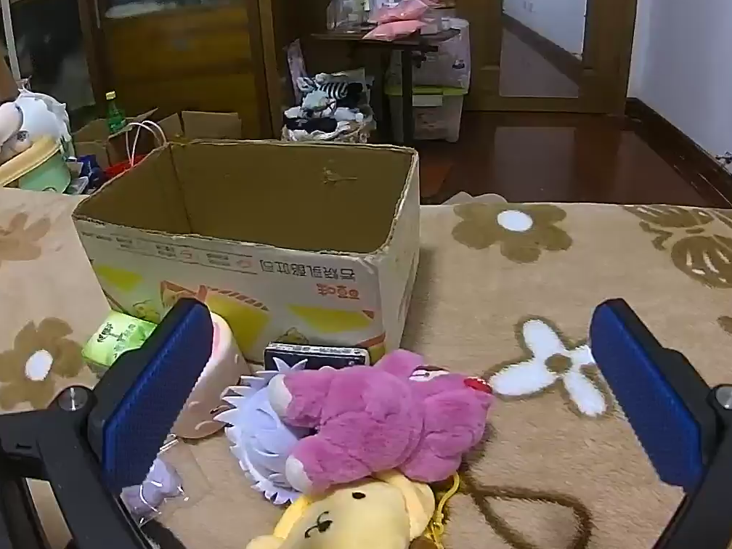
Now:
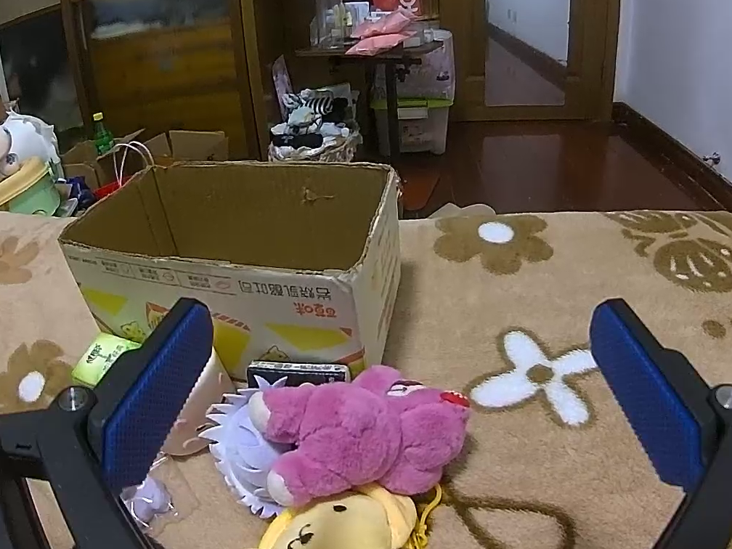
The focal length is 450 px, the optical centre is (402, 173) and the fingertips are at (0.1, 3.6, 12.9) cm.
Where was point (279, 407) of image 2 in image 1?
[301, 390]
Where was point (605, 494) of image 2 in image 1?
[622, 485]
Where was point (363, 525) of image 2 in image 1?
[382, 513]
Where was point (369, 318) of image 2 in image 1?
[392, 301]
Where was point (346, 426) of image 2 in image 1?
[369, 411]
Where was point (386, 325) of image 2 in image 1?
[405, 310]
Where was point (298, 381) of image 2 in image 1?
[318, 364]
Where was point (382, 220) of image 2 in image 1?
[406, 203]
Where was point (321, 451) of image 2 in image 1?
[343, 435]
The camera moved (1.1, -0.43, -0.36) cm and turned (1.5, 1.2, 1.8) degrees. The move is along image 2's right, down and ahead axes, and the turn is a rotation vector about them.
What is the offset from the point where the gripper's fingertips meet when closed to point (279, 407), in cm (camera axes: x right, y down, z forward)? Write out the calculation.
Match in image 1: (301, 390)
Lens distortion: too large to triangulate
Estimated depth: about 18.9 cm
Right of the camera: about -5.9 cm
Down from the camera: about 11.2 cm
Offset = (right, down, depth) - fingertips = (-5.9, 11.2, 18.9) - (0.1, 3.6, 12.9) = (-6.0, 7.6, 6.0) cm
Between the fingers? no
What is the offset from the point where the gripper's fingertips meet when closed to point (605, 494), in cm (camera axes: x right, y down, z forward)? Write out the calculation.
Match in image 1: (622, 485)
Lens distortion: too large to triangulate
Estimated depth: about 18.8 cm
Right of the camera: about 11.6 cm
Down from the camera: about 18.3 cm
Offset = (right, down, depth) - fingertips = (11.6, 18.3, 18.8) - (0.1, 3.6, 12.9) = (11.5, 14.7, 5.9) cm
Between the fingers? no
